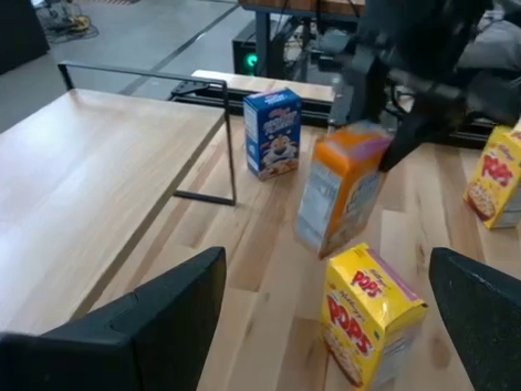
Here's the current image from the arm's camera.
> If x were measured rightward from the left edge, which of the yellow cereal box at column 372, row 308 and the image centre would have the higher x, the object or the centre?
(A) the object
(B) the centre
A
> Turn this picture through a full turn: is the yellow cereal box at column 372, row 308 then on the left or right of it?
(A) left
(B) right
B
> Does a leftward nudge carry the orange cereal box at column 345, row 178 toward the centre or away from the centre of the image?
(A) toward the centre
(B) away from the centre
A
